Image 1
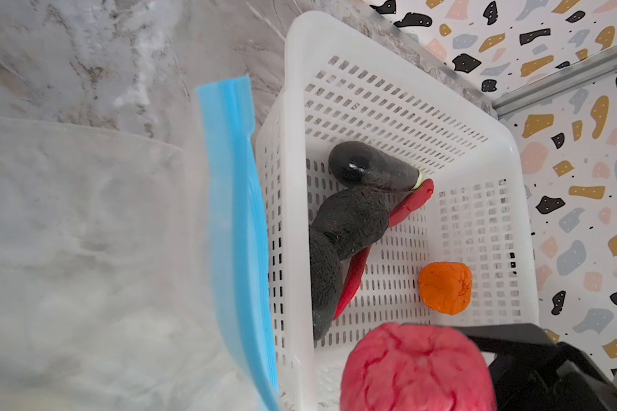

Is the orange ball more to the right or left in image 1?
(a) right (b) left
a
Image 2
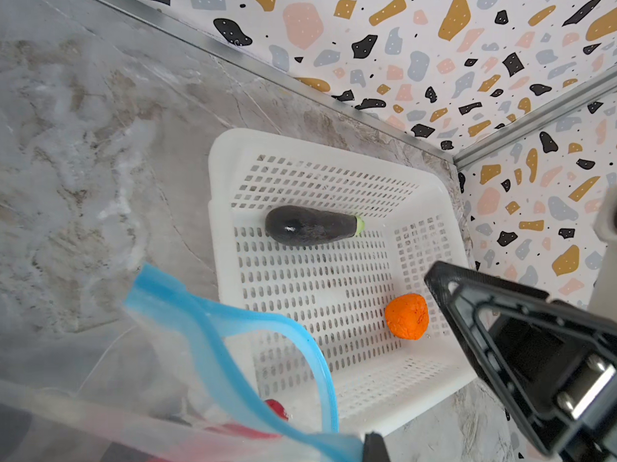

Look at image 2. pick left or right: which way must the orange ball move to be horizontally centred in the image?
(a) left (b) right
a
